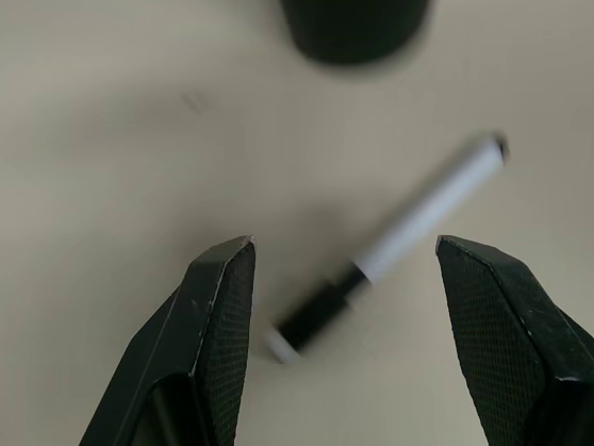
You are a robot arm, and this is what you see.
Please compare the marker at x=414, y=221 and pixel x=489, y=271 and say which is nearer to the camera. Should be pixel x=489, y=271.
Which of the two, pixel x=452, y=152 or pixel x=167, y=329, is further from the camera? Pixel x=452, y=152.
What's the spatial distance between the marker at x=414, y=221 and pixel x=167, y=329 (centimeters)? 10.3cm
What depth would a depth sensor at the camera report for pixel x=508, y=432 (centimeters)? Looks like 6.9cm.
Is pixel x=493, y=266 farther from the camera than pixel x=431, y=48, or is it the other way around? Looks like pixel x=431, y=48.
